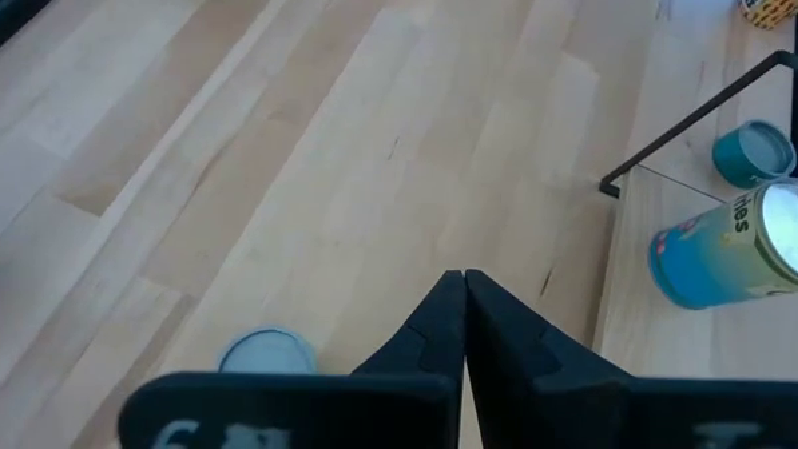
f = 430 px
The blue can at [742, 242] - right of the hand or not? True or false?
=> True.
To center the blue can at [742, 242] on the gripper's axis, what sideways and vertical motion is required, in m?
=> It's 0.191 metres right and 0.053 metres down.
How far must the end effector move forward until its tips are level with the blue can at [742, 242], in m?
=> 0.149 metres ahead.
